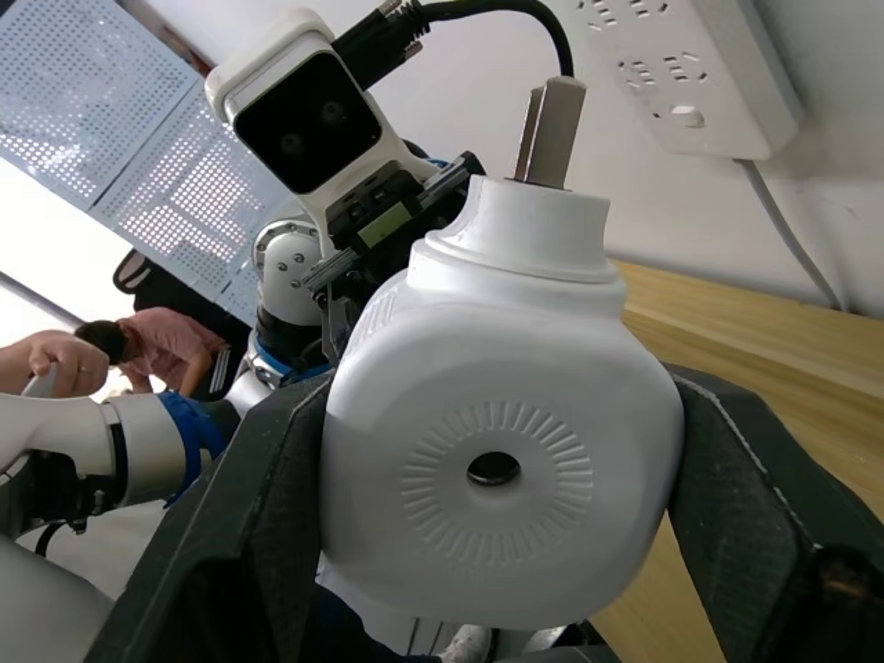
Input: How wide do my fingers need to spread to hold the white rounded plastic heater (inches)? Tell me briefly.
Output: 2.1 inches wide.
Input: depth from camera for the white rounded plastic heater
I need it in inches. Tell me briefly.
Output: Roughly 3.3 inches.
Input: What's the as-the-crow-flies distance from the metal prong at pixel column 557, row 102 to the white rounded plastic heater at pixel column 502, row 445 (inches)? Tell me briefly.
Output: Roughly 2.2 inches in a straight line.
